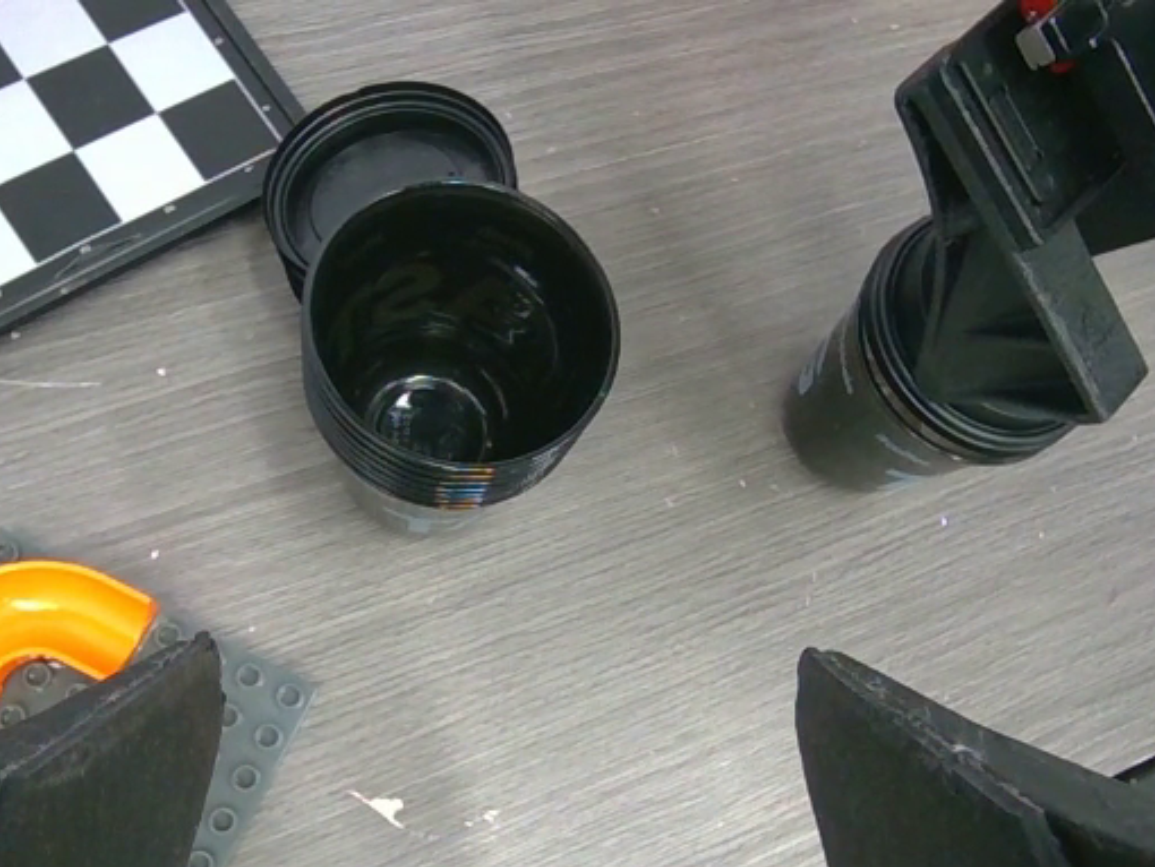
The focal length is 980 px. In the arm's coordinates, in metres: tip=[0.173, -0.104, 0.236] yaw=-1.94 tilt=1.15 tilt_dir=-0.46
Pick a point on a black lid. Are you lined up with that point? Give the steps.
Black lid: pixel (399, 134)
Spot straight below the gripper: (398, 754)
Offset right in the picture ≈ -0.011 m
Offset up in the picture ≈ 0.230 m
Picture right, in the arm's axes = (cos(yaw), sin(yaw)) = (cos(-1.94), sin(-1.94)) = (-0.361, -0.933)
Picture up, in the arm's axes = (-sin(yaw), cos(yaw)) = (0.933, -0.361)
Move = offset right × picture right + offset up × picture up = -0.011 × (-0.361, -0.933) + 0.230 × (0.933, -0.361) = (0.219, -0.073) m
New position = tip + move = (0.173, -0.104) + (0.219, -0.073) = (0.392, -0.177) m
Length of the move = √(0.219² + (-0.073)²) = 0.231 m
Lined up (within 0.02 m)? 0.231 ≥ 0.02, so no
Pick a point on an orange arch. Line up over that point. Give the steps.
Orange arch: pixel (26, 612)
Spot straight below the gripper: (398, 754)
Offset right in the picture ≈ -0.127 m
Offset up in the picture ≈ 0.043 m
Picture right, in the arm's axes = (cos(yaw), sin(yaw)) = (cos(-1.94), sin(-1.94)) = (-0.361, -0.933)
Picture up, in the arm's axes = (-sin(yaw), cos(yaw)) = (0.933, -0.361)
Move = offset right × picture right + offset up × picture up = -0.127 × (-0.361, -0.933) + 0.043 × (0.933, -0.361) = (0.086, 0.103) m
New position = tip + move = (0.173, -0.104) + (0.086, 0.103) = (0.259, -0.001) m
Length of the move = √(0.086² + 0.103²) = 0.134 m
Already lined up (within 0.02 m)? 0.134 ≥ 0.02, so no
